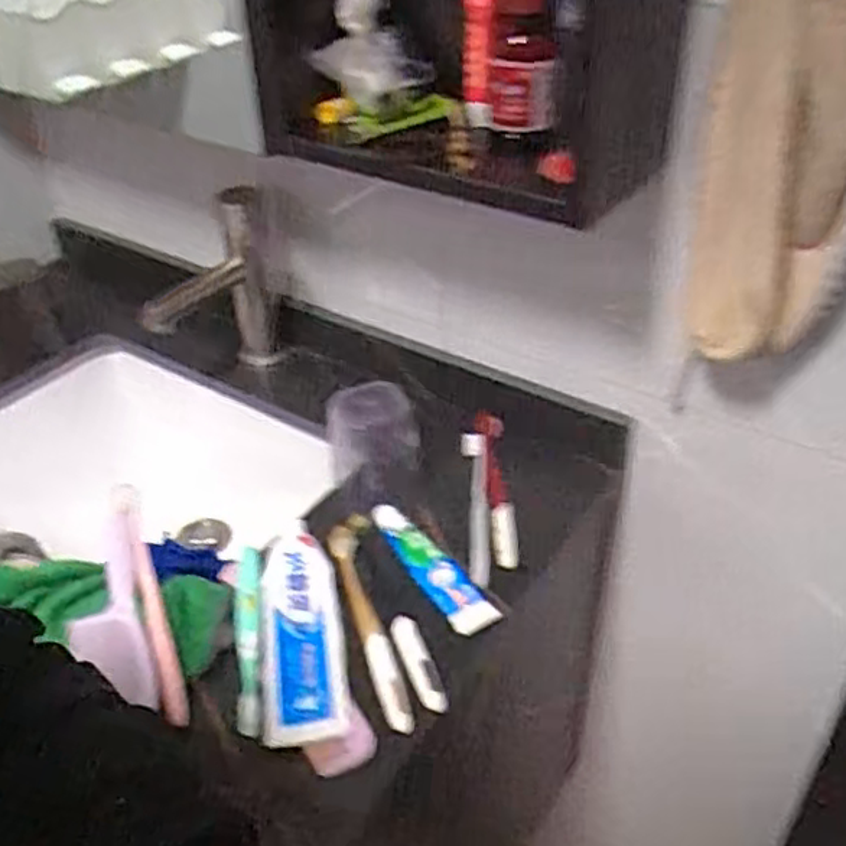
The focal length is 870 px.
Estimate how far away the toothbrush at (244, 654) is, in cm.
63.3
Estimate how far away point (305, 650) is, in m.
0.604
